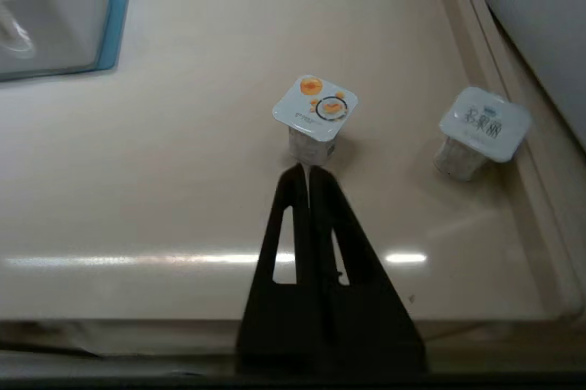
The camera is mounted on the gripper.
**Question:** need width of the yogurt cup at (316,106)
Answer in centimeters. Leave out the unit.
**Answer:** 6.3

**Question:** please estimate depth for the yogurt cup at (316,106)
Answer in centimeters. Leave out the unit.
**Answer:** 32.0

